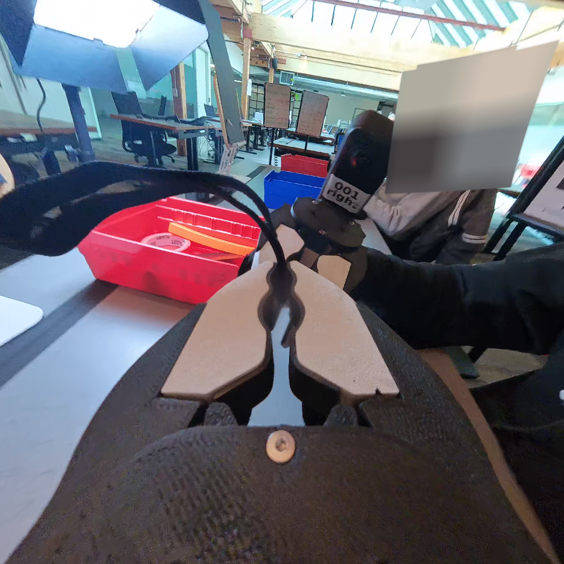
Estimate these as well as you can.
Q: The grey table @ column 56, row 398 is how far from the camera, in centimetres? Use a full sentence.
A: In this image, the depth of the grey table @ column 56, row 398 is roughly 25.9 cm.
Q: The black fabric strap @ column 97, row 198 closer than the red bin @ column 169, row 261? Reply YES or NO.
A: YES.
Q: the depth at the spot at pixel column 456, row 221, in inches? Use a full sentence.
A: From the viewpoint of this photo, the spot at pixel column 456, row 221 is 34.7 in away.
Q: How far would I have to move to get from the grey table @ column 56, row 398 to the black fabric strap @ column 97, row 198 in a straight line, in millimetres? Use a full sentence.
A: The grey table @ column 56, row 398 and the black fabric strap @ column 97, row 198 sit about 282 mm from each other.
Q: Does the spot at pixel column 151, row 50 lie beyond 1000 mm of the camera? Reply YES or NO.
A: NO.
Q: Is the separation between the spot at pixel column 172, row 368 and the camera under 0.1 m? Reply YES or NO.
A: YES.
